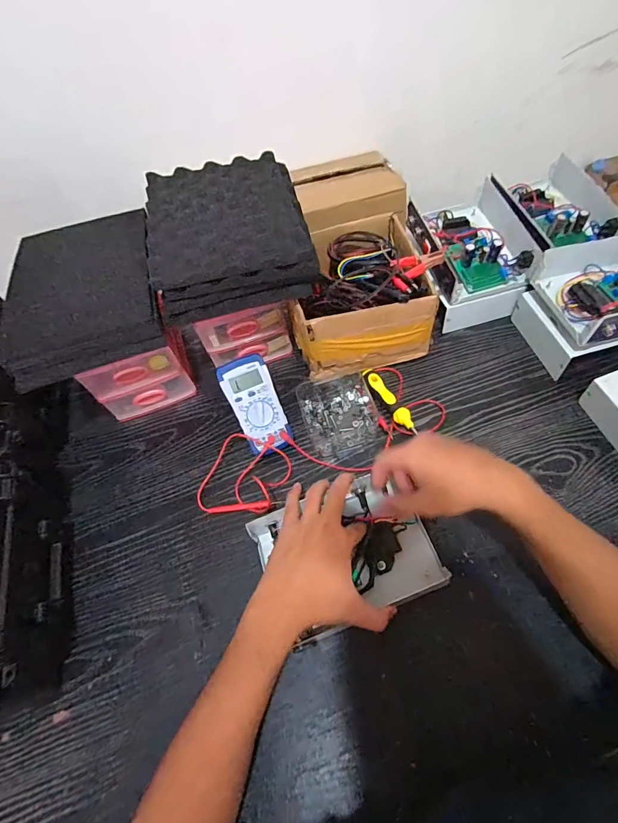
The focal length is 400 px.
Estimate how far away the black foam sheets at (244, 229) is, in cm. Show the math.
Endpoints: (147, 243), (304, 219)
Real span ≈ 22.1 cm
Span in the image = √((304 − 147)² + (243 − 219)²) = 159 px
Distance from the camera = focal length × real span / span in the image = 400 × 22.1 / 159 = 55.6 cm
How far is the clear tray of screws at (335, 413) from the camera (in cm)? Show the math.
Endpoints: (332, 378), (358, 466)
Real span ≈ 13.9 cm
Span in the image = √((358 − 332)² + (466 − 378)²) = 92 px
Distance from the camera = focal length × real span / span in the image = 400 × 13.9 / 92 = 60.4 cm
